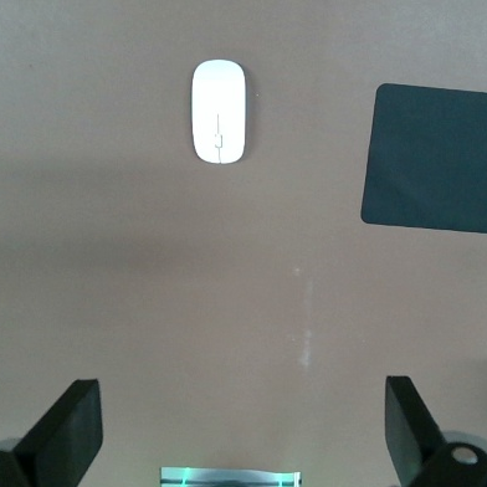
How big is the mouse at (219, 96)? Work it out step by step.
Actual size ~ 11.3 cm
Opposite edges: (219, 60), (219, 163)
Size in pixels = 163 - 60 = 103 px
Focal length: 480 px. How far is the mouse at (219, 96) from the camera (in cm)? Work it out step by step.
Distance = focal length * actual size / size in pixels = 480 * 11.3 / 103 = 52.7 cm
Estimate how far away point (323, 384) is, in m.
0.633
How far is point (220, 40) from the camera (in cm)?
52.2
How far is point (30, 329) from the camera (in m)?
0.612
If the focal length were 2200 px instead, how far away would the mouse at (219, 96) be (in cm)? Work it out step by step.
Distance = focal length * actual size / size in pixels = 2200 * 11.3 / 103 = 241.4 cm
